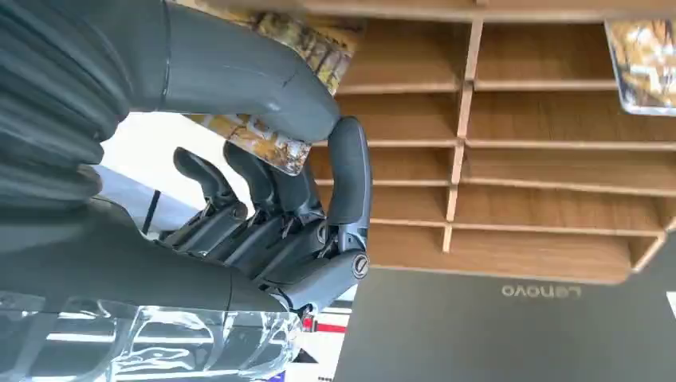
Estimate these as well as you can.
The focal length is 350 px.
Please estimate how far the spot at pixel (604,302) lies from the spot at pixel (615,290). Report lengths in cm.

Approximately 1.3 cm.

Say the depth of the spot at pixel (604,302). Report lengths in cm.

The spot at pixel (604,302) sits about 25.8 cm away.

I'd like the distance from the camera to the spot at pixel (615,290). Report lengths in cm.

Somewhere near 25.9 cm.

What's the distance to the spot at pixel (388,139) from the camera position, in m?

Approximately 0.169 m.

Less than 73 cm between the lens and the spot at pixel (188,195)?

yep

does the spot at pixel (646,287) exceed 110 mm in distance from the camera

yep

